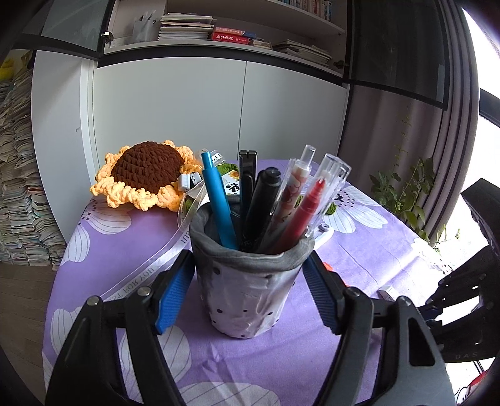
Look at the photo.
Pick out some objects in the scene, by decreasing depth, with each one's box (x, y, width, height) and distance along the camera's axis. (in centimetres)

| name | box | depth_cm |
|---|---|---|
| paper stack | [273, 40, 59, 26] | 67.8 |
| green plant | [370, 148, 65, 94] | 55.1 |
| crochet sunflower | [90, 140, 112, 71] | 24.7 |
| blue pen | [201, 152, 37, 98] | 11.5 |
| black pen | [239, 150, 18, 80] | 10.5 |
| clear plastic pen | [271, 145, 45, 87] | 9.3 |
| black pen | [240, 167, 42, 85] | 9.0 |

